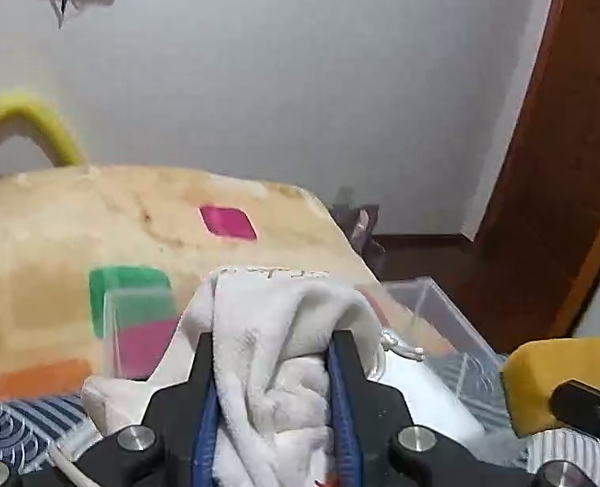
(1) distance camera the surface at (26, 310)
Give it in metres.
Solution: About 0.49 metres
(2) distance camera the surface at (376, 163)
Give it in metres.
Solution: About 2.03 metres
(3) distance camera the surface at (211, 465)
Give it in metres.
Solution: About 0.08 metres
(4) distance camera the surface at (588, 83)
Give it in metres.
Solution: About 1.81 metres
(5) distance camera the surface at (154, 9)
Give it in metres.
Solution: About 1.32 metres
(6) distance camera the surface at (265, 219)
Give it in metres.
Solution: About 0.87 metres
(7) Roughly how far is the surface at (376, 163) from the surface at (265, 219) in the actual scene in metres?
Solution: About 1.25 metres
